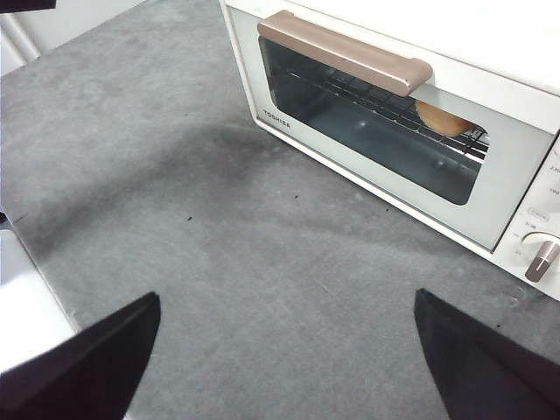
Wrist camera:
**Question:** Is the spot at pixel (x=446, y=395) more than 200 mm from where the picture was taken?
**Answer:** no

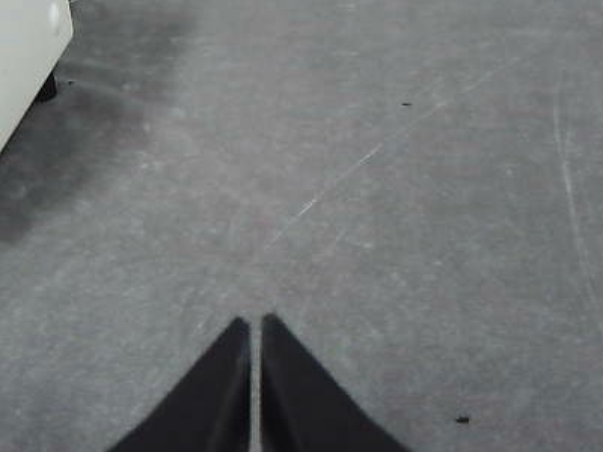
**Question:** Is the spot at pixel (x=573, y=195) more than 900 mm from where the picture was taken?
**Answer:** no

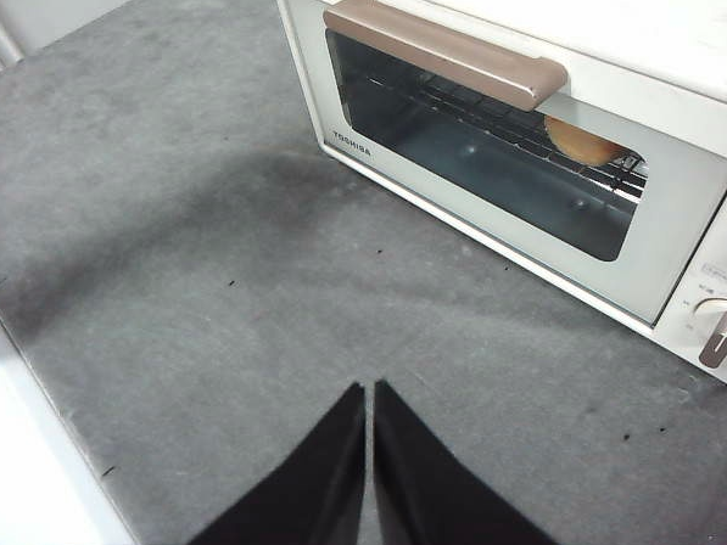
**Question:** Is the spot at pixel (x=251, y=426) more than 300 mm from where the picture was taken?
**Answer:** yes

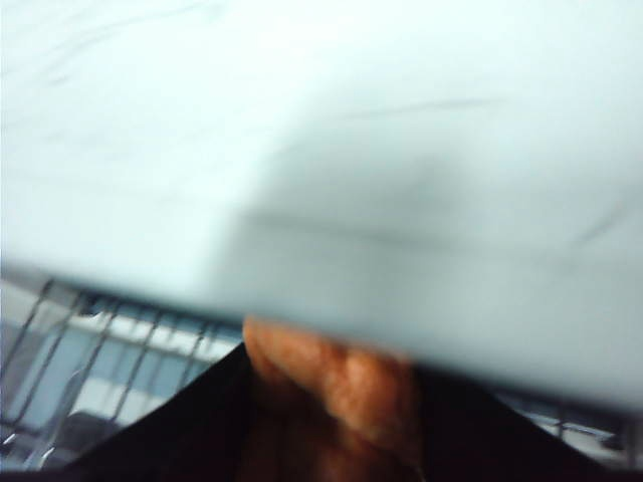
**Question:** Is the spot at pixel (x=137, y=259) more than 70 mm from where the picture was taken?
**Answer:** yes

